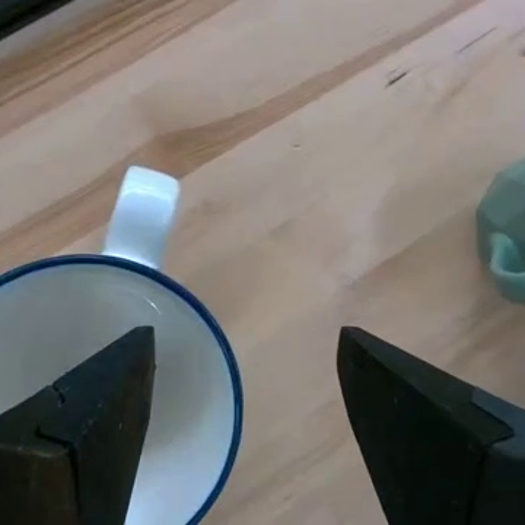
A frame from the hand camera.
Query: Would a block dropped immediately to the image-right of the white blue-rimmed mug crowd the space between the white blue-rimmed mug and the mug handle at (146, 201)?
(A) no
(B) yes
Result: B
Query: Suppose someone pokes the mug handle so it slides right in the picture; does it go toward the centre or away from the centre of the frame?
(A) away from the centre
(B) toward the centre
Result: B
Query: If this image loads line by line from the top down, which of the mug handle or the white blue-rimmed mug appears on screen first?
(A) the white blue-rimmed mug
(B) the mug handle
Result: B
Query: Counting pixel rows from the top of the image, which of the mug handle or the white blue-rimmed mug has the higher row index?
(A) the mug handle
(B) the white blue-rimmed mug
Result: B
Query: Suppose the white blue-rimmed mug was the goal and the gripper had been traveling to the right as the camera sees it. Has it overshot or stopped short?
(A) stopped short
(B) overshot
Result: B
